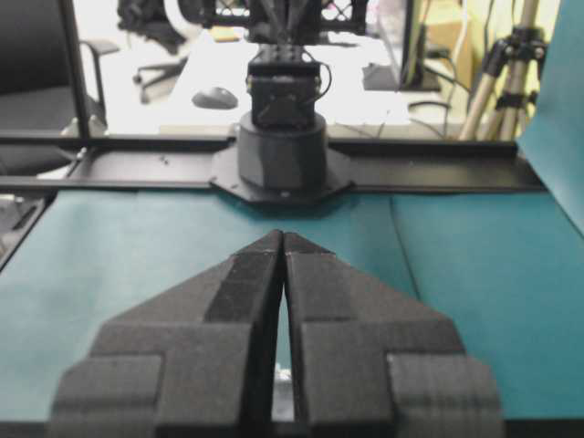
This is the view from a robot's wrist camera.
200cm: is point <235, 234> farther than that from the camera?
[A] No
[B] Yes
[A] No
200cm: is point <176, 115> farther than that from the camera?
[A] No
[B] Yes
[A] No
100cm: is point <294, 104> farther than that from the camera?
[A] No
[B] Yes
[A] No
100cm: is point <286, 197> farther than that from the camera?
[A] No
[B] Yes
[A] No
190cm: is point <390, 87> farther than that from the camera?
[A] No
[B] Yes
[A] No
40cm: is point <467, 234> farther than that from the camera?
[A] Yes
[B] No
[A] Yes
